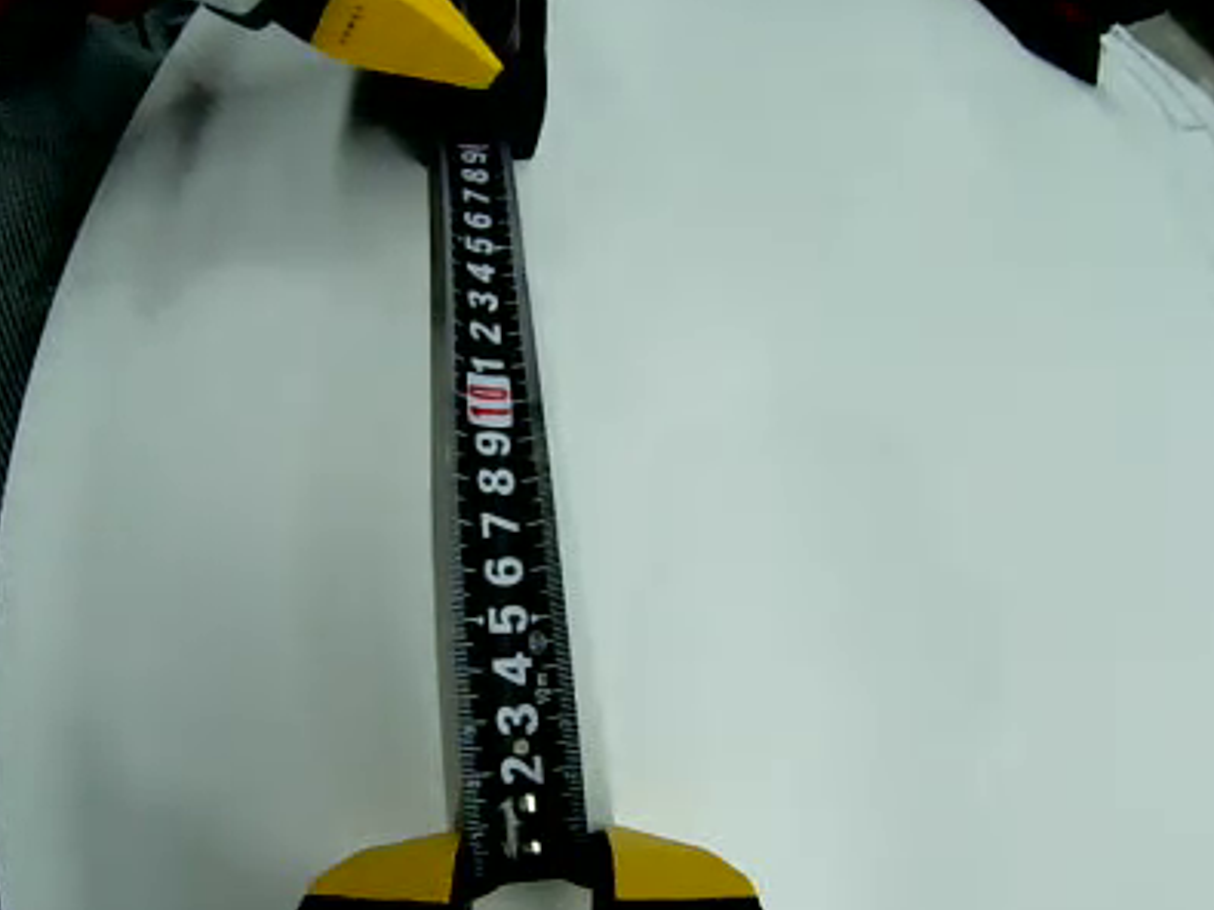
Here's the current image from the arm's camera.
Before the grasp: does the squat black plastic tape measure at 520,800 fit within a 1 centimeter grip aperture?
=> No
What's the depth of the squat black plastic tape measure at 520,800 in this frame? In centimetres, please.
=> 10.8
